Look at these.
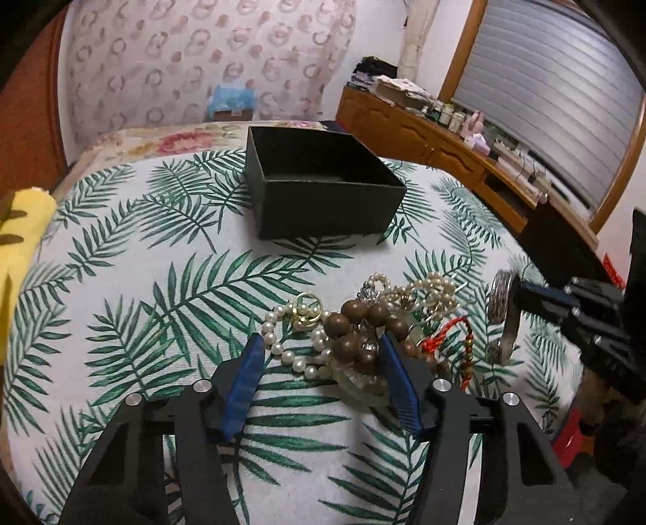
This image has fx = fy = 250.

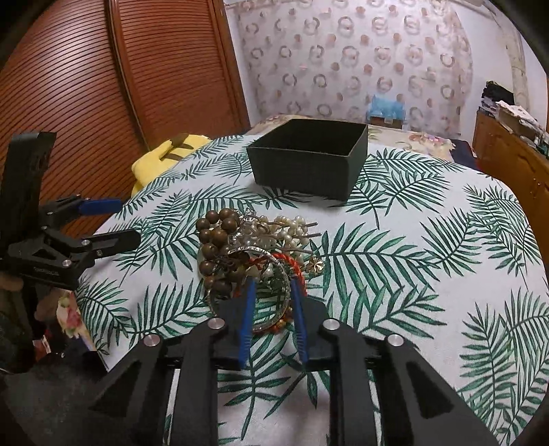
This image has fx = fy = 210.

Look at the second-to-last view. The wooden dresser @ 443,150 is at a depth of one hundred twenty-two centimetres.
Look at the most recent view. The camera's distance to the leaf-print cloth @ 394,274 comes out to fifteen centimetres.
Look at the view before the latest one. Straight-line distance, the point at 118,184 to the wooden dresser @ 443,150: one hundred fifty-four centimetres.
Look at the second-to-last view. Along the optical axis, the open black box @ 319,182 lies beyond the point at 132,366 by six centimetres.
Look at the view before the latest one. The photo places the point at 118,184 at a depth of twenty-one centimetres.
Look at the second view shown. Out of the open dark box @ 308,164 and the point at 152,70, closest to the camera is the open dark box @ 308,164.
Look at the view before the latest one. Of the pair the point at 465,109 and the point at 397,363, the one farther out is the point at 465,109.
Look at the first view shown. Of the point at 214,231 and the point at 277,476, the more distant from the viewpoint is the point at 214,231.
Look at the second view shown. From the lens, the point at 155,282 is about nineteen centimetres away.
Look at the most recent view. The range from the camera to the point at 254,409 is ten centimetres.
